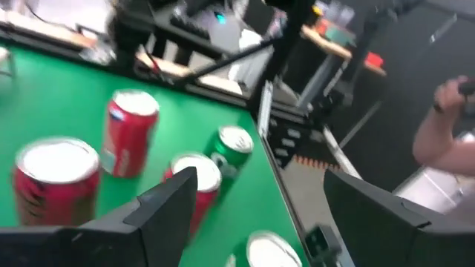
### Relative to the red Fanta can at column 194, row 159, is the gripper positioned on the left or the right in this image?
right

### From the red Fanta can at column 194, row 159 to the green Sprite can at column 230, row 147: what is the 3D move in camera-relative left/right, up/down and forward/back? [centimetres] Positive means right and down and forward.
(+4.0, -1.1, +4.9)

